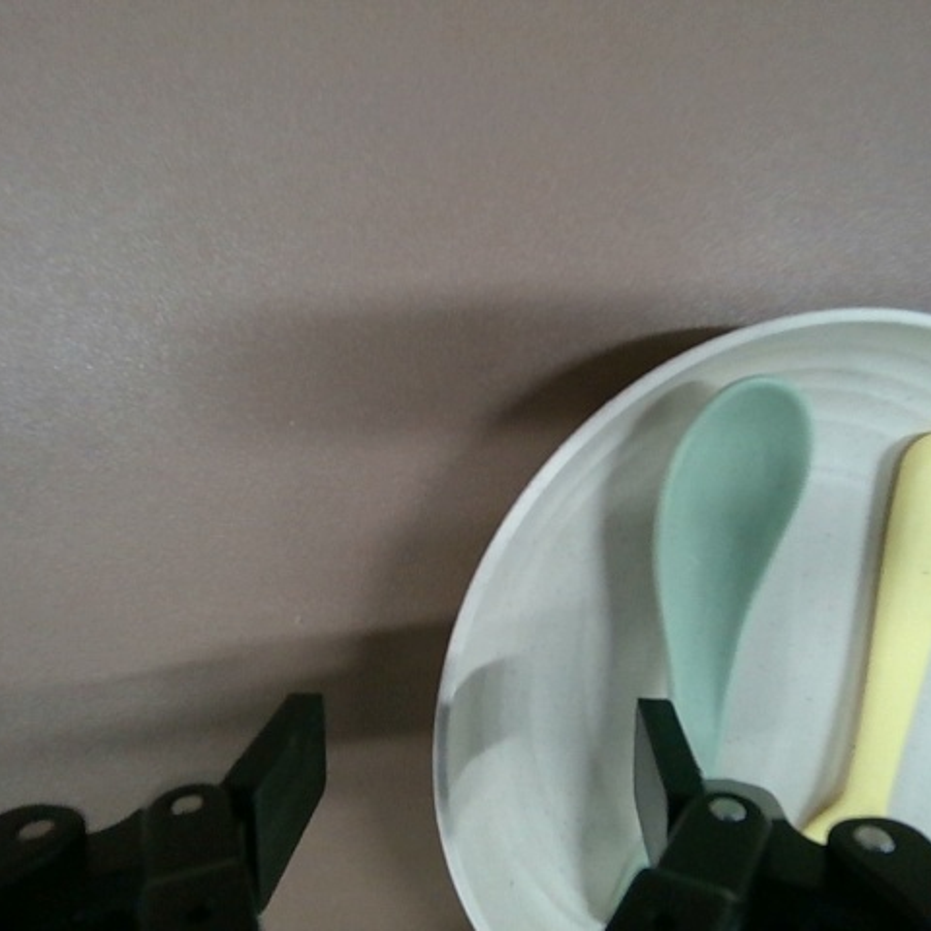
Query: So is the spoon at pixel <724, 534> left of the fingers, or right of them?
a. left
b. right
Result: b
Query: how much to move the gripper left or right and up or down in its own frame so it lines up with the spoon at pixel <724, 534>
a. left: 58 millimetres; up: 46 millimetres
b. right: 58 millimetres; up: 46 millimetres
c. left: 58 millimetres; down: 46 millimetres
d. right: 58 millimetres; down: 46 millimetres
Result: b
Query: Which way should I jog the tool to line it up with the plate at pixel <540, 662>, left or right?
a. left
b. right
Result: b
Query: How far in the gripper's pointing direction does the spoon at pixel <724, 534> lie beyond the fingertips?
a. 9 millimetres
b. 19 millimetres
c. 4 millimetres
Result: b
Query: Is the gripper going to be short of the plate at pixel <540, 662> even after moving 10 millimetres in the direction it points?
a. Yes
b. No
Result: a
